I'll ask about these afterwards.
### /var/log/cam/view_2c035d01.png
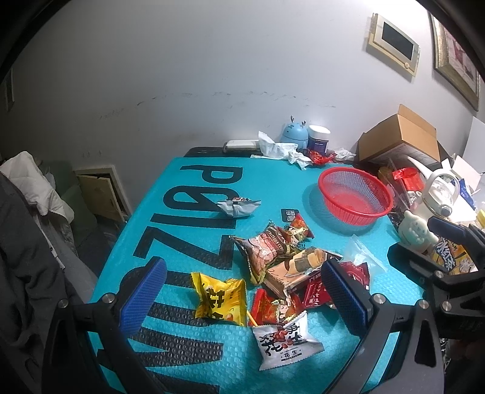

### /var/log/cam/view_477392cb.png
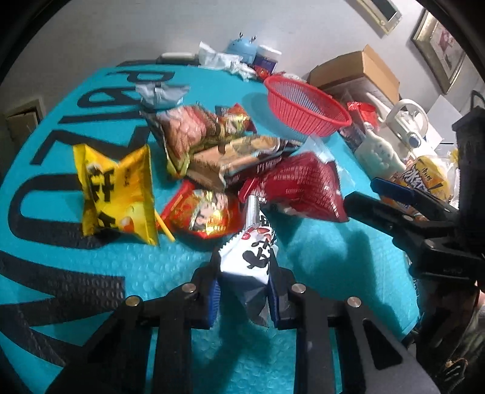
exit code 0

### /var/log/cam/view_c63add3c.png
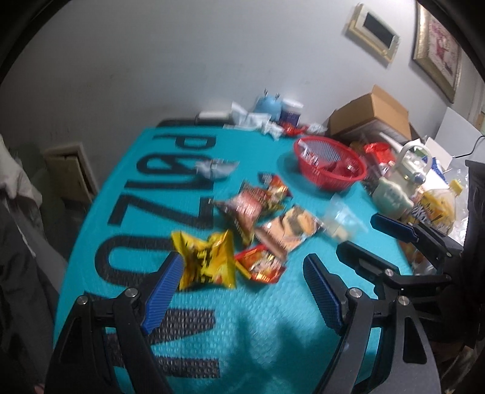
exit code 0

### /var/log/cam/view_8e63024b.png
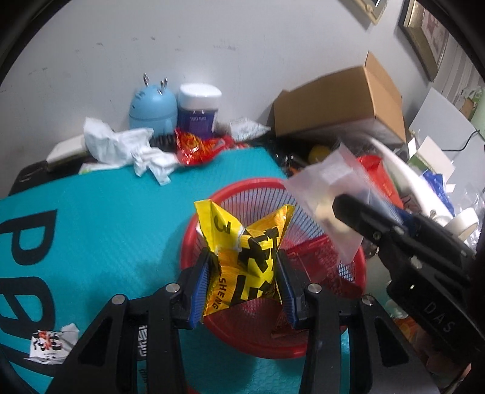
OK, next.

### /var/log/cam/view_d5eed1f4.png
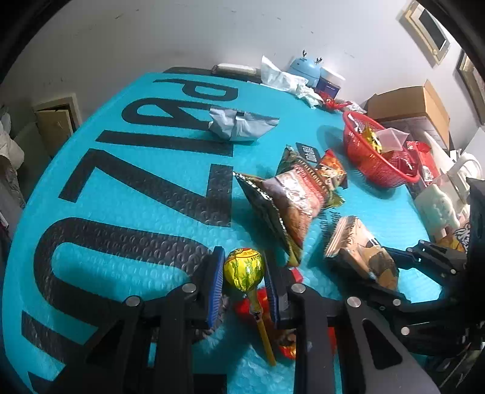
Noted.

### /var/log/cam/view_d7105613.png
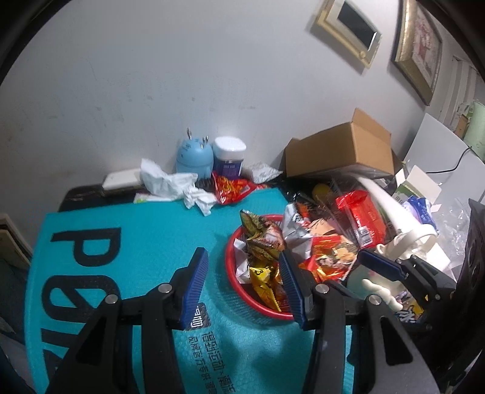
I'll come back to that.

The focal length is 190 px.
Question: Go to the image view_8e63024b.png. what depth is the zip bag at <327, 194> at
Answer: around 12.0 cm

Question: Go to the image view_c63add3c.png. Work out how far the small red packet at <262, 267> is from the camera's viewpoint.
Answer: around 21.1 cm

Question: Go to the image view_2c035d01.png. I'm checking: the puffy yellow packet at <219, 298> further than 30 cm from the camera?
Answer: no

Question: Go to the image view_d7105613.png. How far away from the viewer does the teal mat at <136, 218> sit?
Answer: around 31.7 cm

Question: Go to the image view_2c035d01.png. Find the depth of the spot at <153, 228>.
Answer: around 32.8 cm

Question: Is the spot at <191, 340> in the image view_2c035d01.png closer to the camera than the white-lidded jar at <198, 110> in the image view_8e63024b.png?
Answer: yes

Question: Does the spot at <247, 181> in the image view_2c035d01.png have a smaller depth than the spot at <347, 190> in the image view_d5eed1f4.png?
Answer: no

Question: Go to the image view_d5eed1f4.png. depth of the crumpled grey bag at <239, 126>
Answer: around 18.9 cm

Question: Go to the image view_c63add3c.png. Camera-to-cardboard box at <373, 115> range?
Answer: around 38.6 cm

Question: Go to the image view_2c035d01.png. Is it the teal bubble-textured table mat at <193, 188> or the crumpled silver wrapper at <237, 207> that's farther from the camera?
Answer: the teal bubble-textured table mat

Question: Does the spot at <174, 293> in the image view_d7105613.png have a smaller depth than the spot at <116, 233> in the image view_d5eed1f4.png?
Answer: yes

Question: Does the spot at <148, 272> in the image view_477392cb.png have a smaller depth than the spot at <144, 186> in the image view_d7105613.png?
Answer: yes

